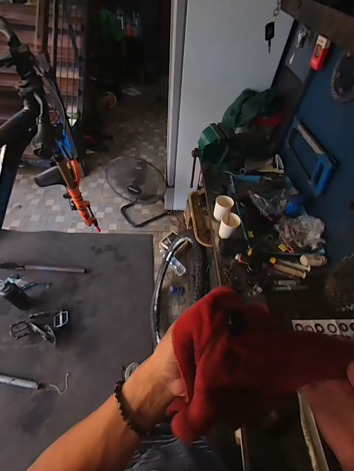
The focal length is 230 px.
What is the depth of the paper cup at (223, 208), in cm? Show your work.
Edge pixels: (220, 195), (220, 221)
Physical size ≈ 10.5 cm
Size in pixels = 221 - 195 = 26 px
Depth = focal length * physical size / size in pixels = 230 * 10.5 / 26 = 92.9 cm
